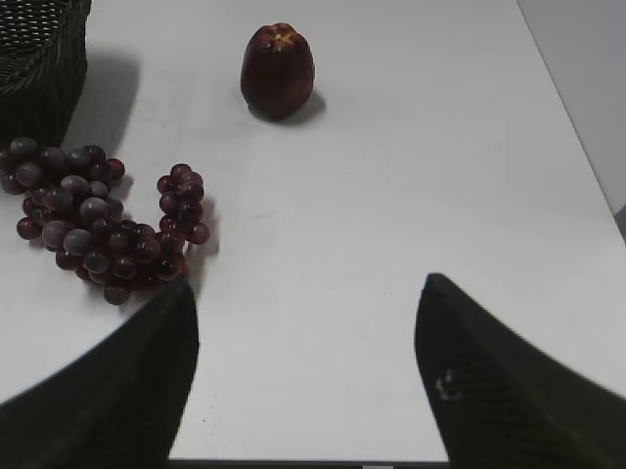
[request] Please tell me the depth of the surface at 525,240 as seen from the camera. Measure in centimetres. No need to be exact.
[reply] 41 cm
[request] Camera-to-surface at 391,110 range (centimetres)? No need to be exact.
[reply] 52 cm
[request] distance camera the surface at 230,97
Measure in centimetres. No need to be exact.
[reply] 54 cm
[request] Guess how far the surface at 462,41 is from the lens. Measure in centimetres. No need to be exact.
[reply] 60 cm
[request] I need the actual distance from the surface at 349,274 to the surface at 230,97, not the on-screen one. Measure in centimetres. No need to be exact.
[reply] 26 cm
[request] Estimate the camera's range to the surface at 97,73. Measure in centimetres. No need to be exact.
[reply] 57 cm
